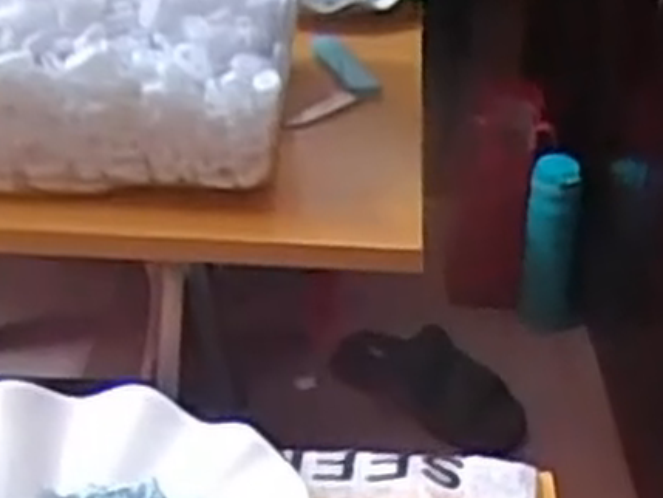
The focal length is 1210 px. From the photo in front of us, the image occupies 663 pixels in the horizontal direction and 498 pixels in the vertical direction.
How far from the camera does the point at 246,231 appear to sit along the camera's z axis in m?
0.652

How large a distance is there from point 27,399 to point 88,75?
20.8cm

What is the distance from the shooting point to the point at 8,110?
647mm

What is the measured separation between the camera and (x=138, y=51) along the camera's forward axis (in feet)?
2.122

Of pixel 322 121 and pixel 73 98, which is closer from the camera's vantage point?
pixel 73 98

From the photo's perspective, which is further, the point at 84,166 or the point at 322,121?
the point at 322,121

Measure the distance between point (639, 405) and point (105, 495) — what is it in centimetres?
83.1

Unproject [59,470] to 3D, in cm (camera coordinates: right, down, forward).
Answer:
(-9.5, 8.0, 46.2)

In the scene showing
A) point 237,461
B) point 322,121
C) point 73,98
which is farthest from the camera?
point 322,121

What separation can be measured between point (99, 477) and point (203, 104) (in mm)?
250

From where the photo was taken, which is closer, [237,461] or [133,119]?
[237,461]

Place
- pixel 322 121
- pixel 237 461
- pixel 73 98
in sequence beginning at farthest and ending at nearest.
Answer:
pixel 322 121
pixel 73 98
pixel 237 461

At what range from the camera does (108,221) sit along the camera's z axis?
661mm

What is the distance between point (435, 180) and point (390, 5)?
0.743 meters

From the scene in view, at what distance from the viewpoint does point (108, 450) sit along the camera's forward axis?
46.7 cm

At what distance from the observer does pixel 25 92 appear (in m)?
0.641

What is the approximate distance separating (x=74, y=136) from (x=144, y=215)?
0.052 meters

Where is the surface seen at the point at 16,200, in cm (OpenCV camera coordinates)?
(-16.0, -2.5, 67.3)

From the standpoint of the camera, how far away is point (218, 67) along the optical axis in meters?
0.660

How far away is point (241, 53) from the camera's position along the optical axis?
0.672 meters

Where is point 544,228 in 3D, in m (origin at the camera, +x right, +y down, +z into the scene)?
(0.260, -0.025, 1.453)

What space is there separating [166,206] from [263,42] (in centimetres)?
10.6

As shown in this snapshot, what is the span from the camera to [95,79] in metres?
0.630
